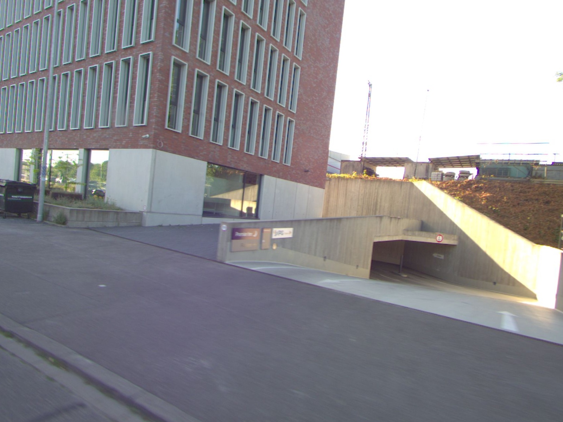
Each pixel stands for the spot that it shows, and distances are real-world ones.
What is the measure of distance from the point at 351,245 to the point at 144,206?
9.41 metres

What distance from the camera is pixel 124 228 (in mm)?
13168

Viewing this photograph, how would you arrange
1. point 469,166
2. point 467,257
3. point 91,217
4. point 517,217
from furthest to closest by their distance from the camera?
1. point 469,166
2. point 517,217
3. point 467,257
4. point 91,217

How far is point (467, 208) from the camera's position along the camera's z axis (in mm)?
25275

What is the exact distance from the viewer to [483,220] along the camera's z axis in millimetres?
23756

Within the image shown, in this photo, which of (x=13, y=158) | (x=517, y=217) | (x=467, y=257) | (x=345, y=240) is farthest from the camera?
(x=517, y=217)

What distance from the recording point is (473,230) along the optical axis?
80.4 feet

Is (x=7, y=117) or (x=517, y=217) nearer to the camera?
(x=7, y=117)

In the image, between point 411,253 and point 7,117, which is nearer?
point 7,117

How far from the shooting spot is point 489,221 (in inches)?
915

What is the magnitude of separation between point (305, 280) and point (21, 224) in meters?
9.92

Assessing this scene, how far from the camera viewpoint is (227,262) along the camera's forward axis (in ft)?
29.1

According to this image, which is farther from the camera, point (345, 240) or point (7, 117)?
point (7, 117)

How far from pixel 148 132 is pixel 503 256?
21.5 m

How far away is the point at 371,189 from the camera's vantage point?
3422cm

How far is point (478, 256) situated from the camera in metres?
23.8

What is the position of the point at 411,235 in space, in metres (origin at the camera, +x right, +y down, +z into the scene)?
(9.21, 1.72, 24.95)

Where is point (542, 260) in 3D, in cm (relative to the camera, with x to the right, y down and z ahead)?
(1420, 259, 1932)

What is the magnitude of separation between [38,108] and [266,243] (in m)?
18.0

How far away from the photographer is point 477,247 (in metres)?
24.0

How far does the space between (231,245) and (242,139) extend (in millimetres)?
11100

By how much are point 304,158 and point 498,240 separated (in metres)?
13.6

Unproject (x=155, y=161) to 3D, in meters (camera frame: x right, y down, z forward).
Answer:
(-5.30, -1.99, 14.41)
